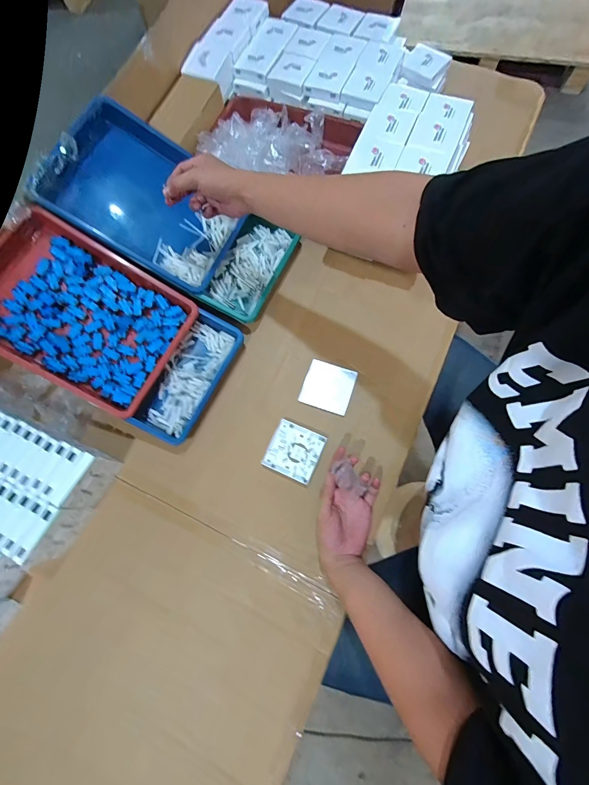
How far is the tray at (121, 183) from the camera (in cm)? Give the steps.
Opposite edges: (57, 142), (229, 246)
Physical span ~ 37.2 cm
Span in the image = sqrt((229 - 57)**2 + (246 - 142)**2) = 201 px
Focal length ~ 340 px
Distance from the camera = focal length * physical span / span in the image = 340 * 37.2 / 201 = 62.9 cm
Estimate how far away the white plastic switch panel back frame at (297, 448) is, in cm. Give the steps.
Opposite edges: (304, 426), (282, 476)
Physical span ~ 9.3 cm
Span in the image = sqrt((304 - 282)**2 + (476 - 426)**2) = 55 px
Distance from the camera = focal length * physical span / span in the image = 340 * 9.3 / 55 = 57.5 cm
